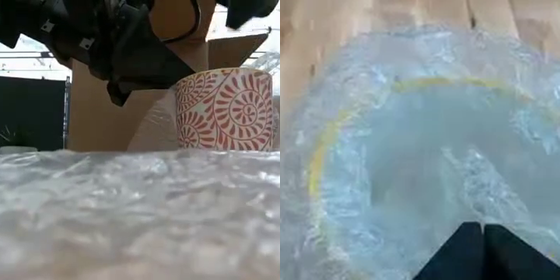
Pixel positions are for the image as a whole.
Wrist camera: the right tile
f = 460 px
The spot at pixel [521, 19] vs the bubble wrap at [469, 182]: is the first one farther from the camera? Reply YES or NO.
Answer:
YES
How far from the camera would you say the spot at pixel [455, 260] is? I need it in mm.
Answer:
82 millimeters, roughly.
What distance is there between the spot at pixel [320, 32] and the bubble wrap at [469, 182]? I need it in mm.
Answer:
Approximately 256 millimeters.
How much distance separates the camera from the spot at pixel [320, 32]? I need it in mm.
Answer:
348 millimeters from the camera.
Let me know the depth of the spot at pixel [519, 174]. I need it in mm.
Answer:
The depth is 126 millimeters.
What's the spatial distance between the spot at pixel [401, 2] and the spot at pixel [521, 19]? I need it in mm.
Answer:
~104 millimeters
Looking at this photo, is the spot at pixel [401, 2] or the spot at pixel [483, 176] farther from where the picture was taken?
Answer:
The spot at pixel [401, 2] is more distant.
